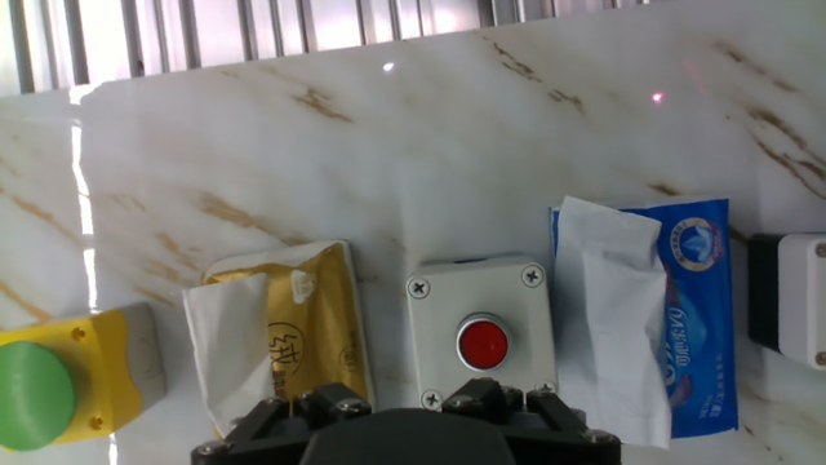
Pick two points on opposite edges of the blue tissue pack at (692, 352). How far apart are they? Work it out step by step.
Actual size ~ 13.5 cm
Opposite edges: (674, 204), (702, 434)
Size in pixels = sqrt((702 - 674)**2 + (434 - 204)**2) = 232 px
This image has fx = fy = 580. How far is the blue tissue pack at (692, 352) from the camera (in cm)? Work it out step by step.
Depth = focal length * actual size / size in pixels = 580 * 13.5 / 232 = 33.8 cm
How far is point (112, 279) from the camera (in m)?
0.403
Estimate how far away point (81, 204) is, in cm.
40.3
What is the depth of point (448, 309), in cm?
30.8
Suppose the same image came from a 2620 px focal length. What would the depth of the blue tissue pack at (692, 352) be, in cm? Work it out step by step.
Depth = focal length * actual size / size in pixels = 2620 * 13.5 / 232 = 152.5 cm
